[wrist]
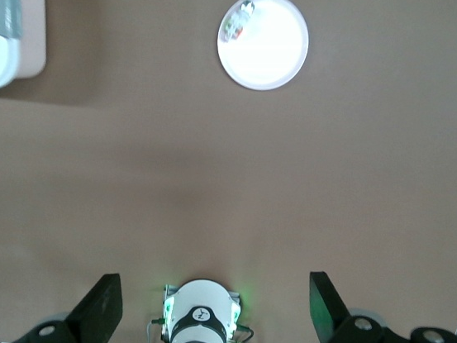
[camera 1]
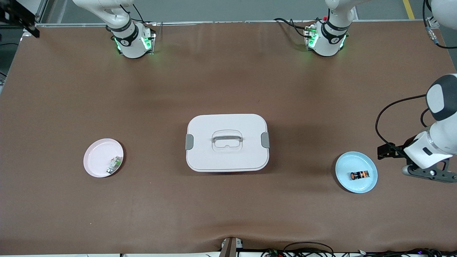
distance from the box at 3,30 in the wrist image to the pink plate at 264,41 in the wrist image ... 45.6 centimeters.
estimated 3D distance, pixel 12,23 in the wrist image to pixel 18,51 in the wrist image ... 4.4 centimeters.
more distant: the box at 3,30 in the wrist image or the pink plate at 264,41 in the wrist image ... The pink plate.
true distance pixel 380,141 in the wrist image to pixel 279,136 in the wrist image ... 23.0 centimeters.
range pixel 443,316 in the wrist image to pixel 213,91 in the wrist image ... 81.6 centimeters.
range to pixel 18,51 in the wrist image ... 53.3 centimeters.
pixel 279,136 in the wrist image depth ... 70.2 centimeters.
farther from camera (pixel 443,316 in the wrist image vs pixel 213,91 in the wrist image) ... Pixel 443,316 in the wrist image.
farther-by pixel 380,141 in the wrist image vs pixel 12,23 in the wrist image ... 19.4 centimeters.
